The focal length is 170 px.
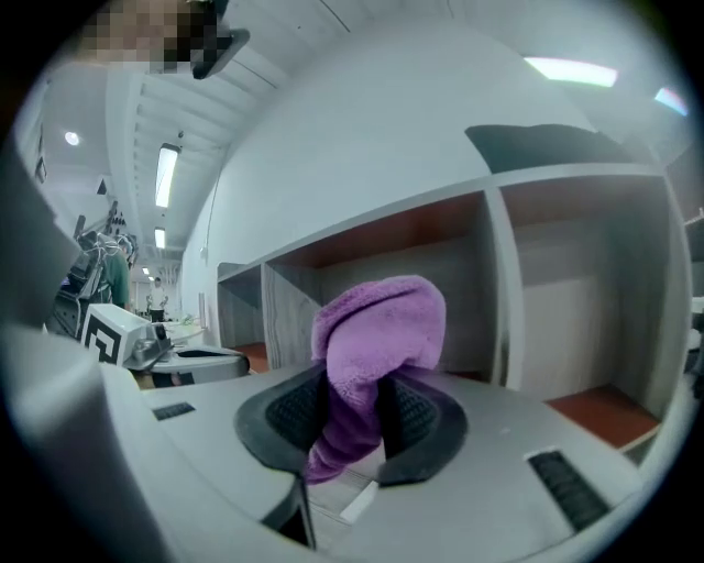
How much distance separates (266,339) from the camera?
0.810 ft

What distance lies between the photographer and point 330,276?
35.6 centimetres

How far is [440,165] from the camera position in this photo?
0.239 metres

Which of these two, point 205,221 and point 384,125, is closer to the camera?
point 384,125

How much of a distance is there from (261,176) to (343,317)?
79.9 centimetres

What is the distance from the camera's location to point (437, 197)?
121 millimetres

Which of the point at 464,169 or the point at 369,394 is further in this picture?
the point at 464,169

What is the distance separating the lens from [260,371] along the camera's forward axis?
28.5 cm

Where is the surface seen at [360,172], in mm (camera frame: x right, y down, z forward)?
(20, -233, 330)

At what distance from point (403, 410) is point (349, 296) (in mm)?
68

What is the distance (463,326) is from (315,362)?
0.224 meters

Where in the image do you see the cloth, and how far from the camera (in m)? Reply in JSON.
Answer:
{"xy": [380, 324], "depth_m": 0.088}

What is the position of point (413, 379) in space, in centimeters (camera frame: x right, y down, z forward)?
(3.0, 4.9, 6.9)

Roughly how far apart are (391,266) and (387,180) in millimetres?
171

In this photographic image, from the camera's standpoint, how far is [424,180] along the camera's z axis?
256 mm

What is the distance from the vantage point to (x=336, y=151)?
37.4cm

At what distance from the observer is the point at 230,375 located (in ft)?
0.474
